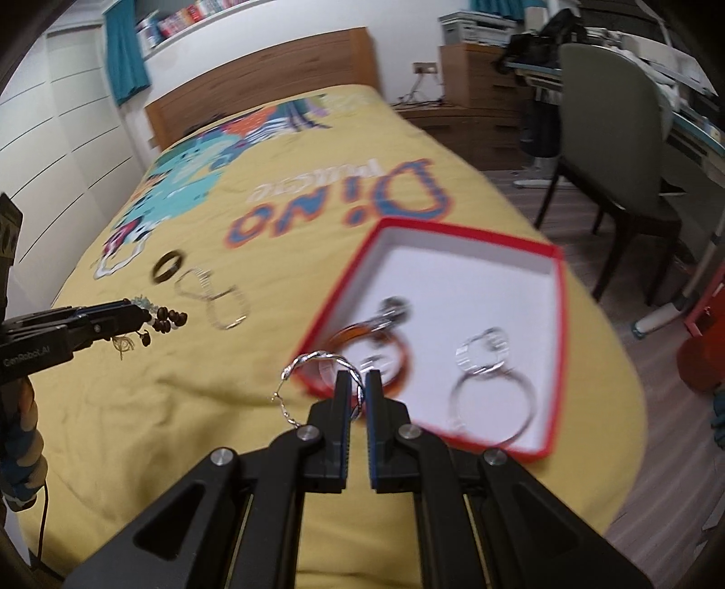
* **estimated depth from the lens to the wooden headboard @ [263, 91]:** 128.8 cm
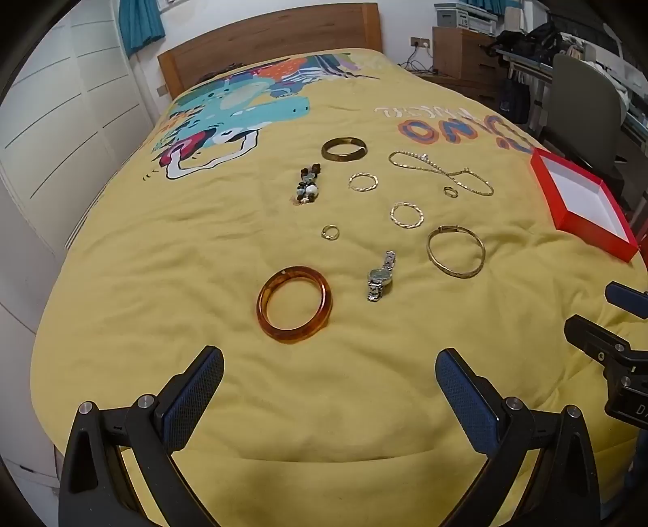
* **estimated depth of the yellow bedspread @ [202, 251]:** 29.2 cm
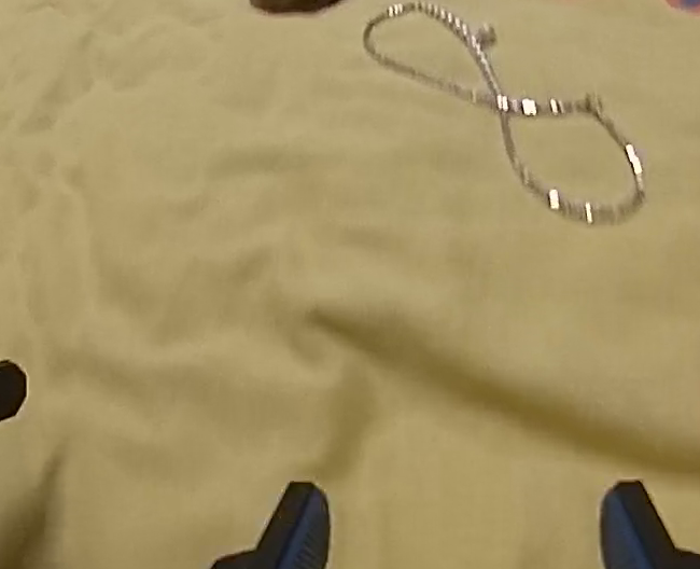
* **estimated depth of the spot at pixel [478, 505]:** 18.4 cm
